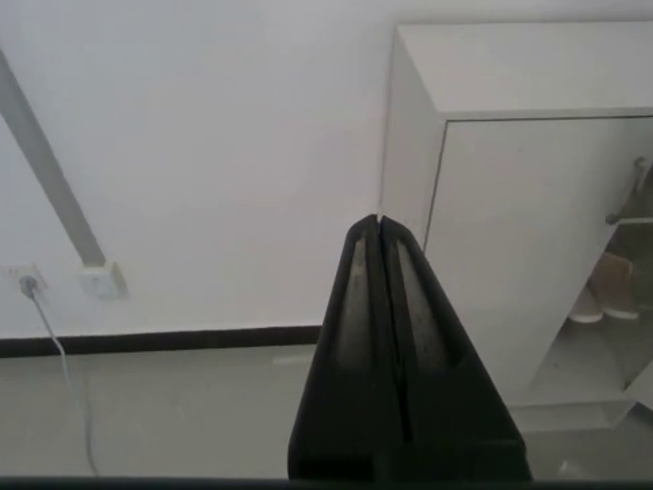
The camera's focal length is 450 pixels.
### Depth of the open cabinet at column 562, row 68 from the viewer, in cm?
43.6 centimetres

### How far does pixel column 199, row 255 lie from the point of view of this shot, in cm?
82.4 centimetres

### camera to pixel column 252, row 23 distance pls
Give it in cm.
56.3 centimetres

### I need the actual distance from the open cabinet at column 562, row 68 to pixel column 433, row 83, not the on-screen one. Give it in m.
0.135 metres

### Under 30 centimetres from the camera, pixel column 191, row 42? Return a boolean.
false

